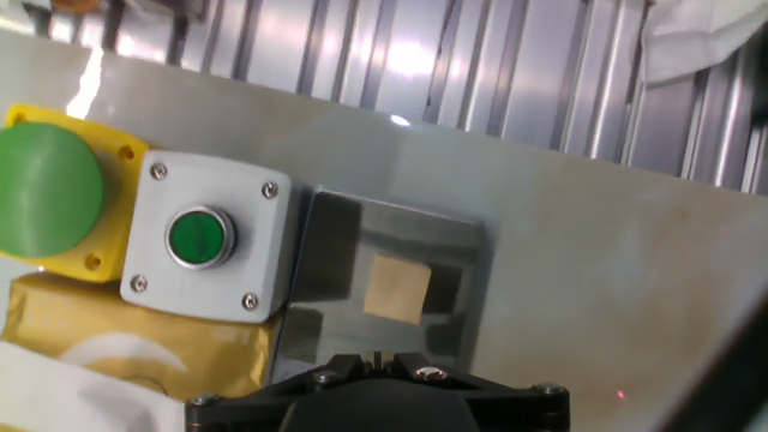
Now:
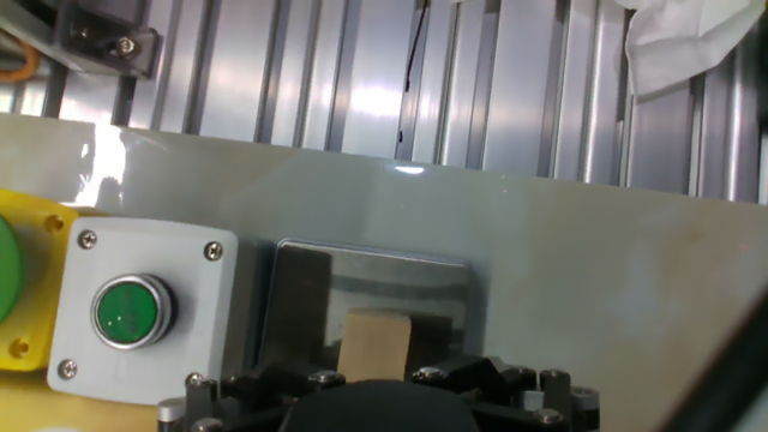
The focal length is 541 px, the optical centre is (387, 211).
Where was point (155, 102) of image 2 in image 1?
[206, 45]
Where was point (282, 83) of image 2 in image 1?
[325, 38]
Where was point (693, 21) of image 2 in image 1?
[706, 17]
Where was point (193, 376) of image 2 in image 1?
[249, 296]
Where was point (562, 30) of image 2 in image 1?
[585, 11]
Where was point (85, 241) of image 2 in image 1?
[157, 173]
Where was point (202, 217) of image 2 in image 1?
[244, 158]
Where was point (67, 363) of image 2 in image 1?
[138, 278]
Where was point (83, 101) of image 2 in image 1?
[139, 37]
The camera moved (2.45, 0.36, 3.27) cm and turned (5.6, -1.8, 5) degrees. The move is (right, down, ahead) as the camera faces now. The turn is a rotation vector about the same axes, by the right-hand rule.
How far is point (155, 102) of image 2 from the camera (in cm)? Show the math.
Match in image 1: (206, 45)
Lens distortion: small
Without the rotation = (206, 45) rotated by (-5.6, 1.8, -5) degrees = (218, 118)
Disparity in x = 218 - 155 = 63 px
Pixels from centre = 218 - 387 = -169 px
Depth = (focal length * move right - pixels from centre * move ahead) / disparity = (541 * 2.45 - (-169) * 3.27) / 63 = (1325.45 - (-552.63)) / 63 = 1878.08 / 63 = 29.8 cm
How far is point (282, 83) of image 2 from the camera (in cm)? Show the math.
Match in image 1: (325, 38)
Lens distortion: small
Without the rotation = (325, 38) rotated by (-5.6, 1.8, -5) degrees = (331, 100)
Disparity in x = 331 - 282 = 49 px
Pixels from centre = 331 - 387 = -56 px
Depth = (focal length * move right - pixels from centre * move ahead) / disparity = (541 * 2.45 - (-56) * 3.27) / 49 = (1325.45 - (-183.12)) / 49 = 1508.57 / 49 = 30.8 cm
